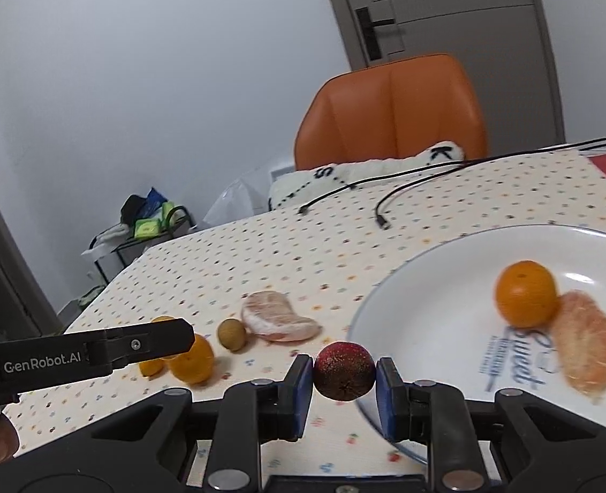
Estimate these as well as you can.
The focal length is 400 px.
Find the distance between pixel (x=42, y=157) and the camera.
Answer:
82.2 inches
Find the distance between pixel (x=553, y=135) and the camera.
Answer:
59.1 inches
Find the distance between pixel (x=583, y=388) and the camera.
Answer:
6.3 inches
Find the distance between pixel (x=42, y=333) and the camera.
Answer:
99.8 inches
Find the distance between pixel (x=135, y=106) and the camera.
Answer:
72.6 inches
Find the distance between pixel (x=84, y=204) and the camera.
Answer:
86.0 inches
